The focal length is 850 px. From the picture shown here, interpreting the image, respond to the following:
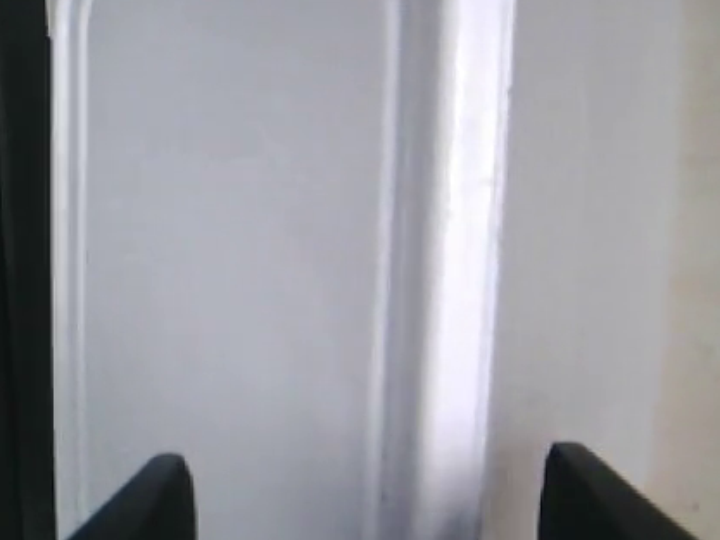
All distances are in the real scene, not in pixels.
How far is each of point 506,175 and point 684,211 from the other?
0.137ft

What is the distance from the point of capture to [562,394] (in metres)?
0.175

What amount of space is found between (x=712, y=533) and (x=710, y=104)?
7.6 centimetres

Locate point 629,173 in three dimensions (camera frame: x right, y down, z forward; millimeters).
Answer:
(51, -18, 160)

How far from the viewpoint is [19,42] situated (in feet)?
0.951

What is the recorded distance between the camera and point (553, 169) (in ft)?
0.570

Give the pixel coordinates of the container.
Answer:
(249, 216)

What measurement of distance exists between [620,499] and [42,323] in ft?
0.826

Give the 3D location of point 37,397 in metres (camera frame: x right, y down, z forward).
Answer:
(-0.119, 0.047, 0.314)

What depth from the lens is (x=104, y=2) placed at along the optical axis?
192mm

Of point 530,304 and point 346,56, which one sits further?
point 530,304

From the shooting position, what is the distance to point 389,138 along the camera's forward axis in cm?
12.3

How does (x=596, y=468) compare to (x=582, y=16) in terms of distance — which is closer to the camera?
(x=596, y=468)

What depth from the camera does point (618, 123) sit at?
16.1 centimetres

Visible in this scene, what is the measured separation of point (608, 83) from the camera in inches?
6.41

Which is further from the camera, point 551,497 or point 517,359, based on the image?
point 517,359

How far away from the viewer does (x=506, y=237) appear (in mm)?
184
